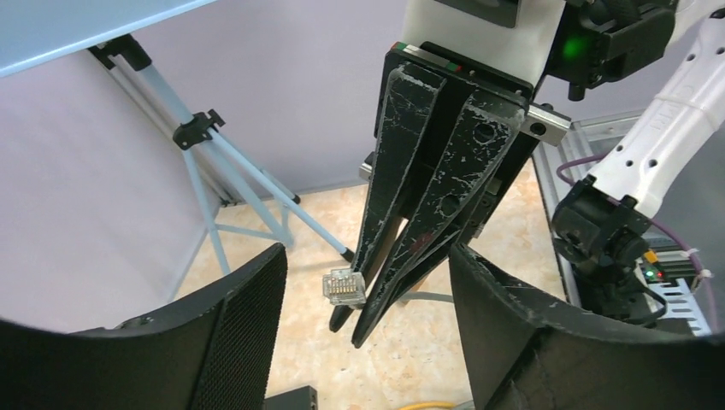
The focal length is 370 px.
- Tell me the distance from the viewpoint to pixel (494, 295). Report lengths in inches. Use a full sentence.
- Pixel (494, 295) sits 3.7 inches from the camera.
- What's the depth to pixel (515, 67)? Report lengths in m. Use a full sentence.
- Pixel (515, 67) appears at a camera distance of 0.140 meters.
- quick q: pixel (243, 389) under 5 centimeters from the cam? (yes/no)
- No
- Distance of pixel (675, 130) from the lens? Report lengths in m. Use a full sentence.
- Relative to the camera, pixel (675, 130) sits at a depth of 0.352 meters.
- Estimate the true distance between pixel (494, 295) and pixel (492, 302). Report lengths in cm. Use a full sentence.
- The straight-line distance between pixel (494, 295) and pixel (492, 302) is 0.3 centimeters.
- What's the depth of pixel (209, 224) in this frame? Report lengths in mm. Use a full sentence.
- Looking through the camera, pixel (209, 224) is about 594 millimeters away.
